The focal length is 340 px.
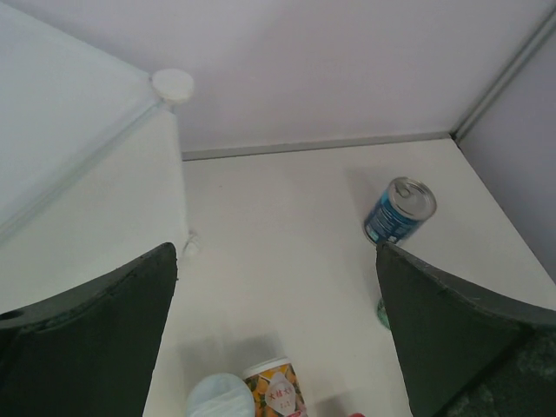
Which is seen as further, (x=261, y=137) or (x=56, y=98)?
(x=261, y=137)

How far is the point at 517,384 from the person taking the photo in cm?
6.3

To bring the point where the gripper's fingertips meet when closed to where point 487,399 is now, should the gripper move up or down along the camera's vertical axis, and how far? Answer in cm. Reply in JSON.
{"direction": "down", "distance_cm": 2.3}

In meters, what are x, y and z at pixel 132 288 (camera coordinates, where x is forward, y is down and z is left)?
(0.104, 0.025, 0.046)

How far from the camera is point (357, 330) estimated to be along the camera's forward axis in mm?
527

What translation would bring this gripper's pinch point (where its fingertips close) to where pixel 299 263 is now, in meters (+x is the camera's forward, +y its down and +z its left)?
(0.426, 0.074, -0.034)

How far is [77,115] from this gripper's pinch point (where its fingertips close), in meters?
0.22

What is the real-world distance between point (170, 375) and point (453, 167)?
72.1 centimetres

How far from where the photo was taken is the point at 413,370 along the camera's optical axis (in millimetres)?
110

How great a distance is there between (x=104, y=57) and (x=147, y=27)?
0.19 m

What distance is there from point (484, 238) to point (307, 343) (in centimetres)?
43.5

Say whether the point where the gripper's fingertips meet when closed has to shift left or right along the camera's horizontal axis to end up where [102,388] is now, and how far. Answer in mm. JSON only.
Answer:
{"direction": "left", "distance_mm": 44}

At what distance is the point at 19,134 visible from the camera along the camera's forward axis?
24.5 centimetres

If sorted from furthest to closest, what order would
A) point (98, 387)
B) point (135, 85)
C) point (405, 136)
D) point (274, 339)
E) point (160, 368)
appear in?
point (405, 136)
point (274, 339)
point (160, 368)
point (135, 85)
point (98, 387)

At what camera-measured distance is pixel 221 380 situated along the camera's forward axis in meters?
0.38

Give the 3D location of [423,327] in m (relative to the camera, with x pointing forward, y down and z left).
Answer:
(0.101, 0.036, -0.043)

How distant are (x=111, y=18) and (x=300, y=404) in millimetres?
550

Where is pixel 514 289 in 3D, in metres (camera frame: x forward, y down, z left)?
(0.622, 0.150, -0.436)

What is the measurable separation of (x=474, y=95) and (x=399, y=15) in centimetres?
35.0

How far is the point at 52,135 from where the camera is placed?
25.0 cm

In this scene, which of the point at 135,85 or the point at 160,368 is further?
the point at 160,368

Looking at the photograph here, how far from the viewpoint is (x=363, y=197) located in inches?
26.88

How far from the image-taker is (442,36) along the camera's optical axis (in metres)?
0.62

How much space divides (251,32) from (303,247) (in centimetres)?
35.6

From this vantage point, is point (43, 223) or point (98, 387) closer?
point (98, 387)

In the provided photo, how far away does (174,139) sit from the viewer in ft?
1.12

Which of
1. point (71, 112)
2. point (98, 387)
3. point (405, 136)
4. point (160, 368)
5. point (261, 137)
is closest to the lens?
point (98, 387)
